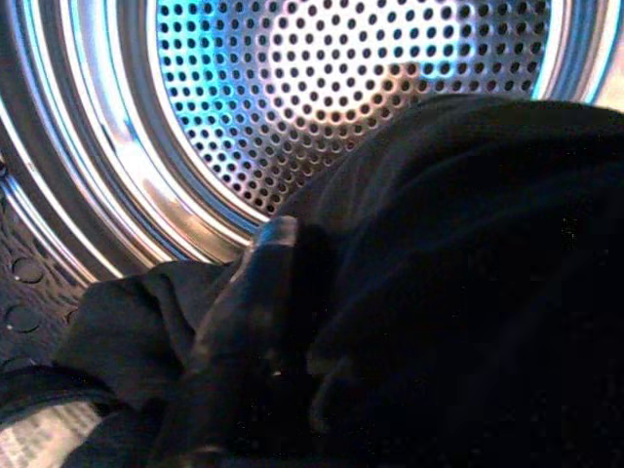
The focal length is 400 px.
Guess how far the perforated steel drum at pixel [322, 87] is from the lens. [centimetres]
Maybe 35.7 cm.
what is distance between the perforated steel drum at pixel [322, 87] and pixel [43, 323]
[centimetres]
That's roughly 31.8 cm.
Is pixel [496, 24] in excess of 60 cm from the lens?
No
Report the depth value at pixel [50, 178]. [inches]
About 14.1 in from the camera.
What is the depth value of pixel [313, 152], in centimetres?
37.9 cm or so.
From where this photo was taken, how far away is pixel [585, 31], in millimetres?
Looks like 284 mm.
